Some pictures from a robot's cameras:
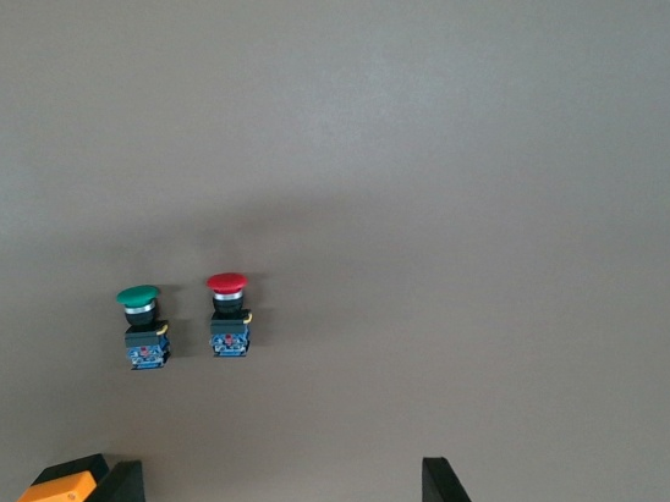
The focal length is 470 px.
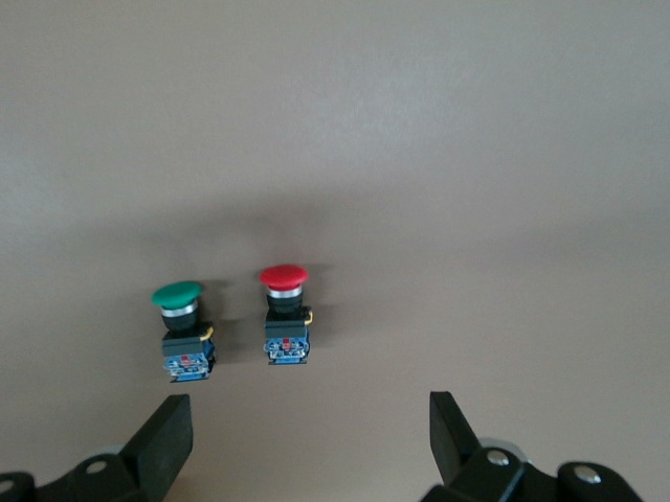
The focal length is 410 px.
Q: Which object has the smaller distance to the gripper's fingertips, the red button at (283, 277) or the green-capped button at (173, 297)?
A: The red button.
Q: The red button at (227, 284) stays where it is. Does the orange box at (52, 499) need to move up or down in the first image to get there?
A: Up.
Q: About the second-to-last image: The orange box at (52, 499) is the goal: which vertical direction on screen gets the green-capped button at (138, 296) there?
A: Down.
